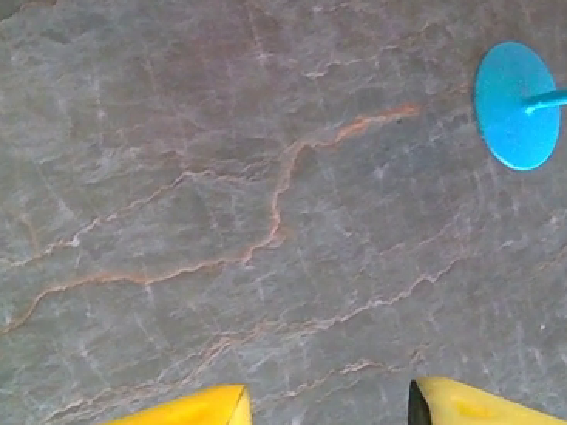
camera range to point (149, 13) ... 23.7 cm
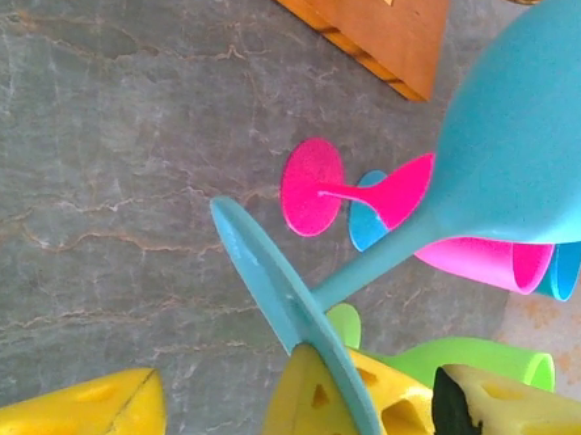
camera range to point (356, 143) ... 43.4 cm
